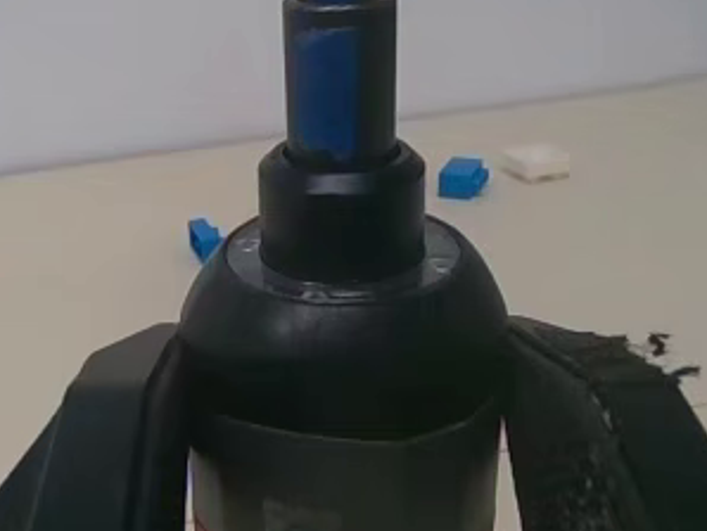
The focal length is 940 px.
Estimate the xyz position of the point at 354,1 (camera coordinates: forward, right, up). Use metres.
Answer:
(0.082, 0.000, 0.023)

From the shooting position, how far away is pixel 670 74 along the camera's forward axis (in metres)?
0.774

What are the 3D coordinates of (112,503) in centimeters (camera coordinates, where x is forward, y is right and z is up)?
(6.6, -1.7, -1.7)

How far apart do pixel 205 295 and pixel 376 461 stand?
2.3cm

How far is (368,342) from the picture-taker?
85 millimetres

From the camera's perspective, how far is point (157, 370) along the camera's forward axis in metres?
0.085

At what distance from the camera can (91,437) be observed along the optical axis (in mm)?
72

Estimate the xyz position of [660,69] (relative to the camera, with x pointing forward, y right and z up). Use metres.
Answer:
(0.770, 0.243, 0.156)

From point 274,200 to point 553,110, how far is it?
0.654 metres

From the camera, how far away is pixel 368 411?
0.085 m

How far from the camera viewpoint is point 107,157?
24.99 inches

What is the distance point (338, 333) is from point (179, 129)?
1.905 ft

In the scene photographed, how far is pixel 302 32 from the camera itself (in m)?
0.082

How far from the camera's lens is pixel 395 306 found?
0.283ft

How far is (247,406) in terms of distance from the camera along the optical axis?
0.287ft
